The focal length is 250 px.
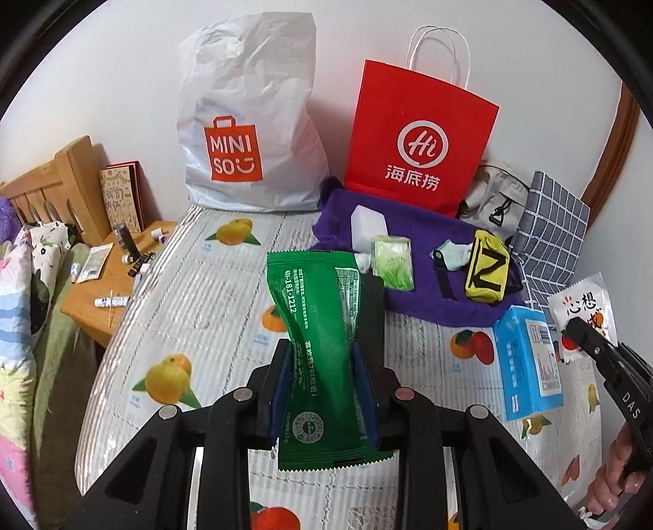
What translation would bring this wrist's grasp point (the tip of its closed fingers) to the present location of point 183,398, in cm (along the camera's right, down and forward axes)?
(-14.6, 8.7, 8.5)

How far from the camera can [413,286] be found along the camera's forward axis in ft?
1.05

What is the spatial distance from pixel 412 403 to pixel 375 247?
0.27 metres

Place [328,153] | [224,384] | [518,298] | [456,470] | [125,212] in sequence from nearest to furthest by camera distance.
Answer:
[456,470]
[224,384]
[518,298]
[328,153]
[125,212]

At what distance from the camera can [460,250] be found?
371 millimetres

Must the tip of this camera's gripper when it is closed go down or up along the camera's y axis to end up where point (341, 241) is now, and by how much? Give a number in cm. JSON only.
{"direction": "up", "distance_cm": 9.6}

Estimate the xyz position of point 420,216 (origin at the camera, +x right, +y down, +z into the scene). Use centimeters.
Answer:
(17.7, -12.2, 41.8)

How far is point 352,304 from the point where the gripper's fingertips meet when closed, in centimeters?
2.9

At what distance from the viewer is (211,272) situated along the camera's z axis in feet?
1.05

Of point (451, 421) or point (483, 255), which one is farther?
point (483, 255)

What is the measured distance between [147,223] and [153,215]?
32mm

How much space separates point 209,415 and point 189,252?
328 mm

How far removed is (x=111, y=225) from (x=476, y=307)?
941 millimetres

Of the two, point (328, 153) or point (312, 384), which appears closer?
point (312, 384)

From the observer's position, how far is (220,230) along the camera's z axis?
36.9 cm

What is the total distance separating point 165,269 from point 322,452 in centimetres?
32.7

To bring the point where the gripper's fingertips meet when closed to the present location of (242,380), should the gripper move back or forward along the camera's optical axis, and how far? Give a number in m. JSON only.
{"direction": "forward", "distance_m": 0.111}

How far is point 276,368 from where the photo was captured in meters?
0.09

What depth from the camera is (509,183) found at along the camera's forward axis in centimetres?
35.2

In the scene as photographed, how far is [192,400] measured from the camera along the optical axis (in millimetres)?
217

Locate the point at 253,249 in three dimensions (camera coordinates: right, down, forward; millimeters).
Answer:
(-100, -50, 354)

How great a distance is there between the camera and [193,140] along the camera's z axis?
295mm

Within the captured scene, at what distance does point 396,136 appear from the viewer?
0.33m

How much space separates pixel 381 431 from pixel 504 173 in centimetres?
49.1

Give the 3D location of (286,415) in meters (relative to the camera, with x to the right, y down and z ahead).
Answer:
(-0.016, 0.061, 0.104)

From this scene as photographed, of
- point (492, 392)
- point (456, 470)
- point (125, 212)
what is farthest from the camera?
point (125, 212)

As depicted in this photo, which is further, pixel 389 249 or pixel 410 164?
pixel 410 164
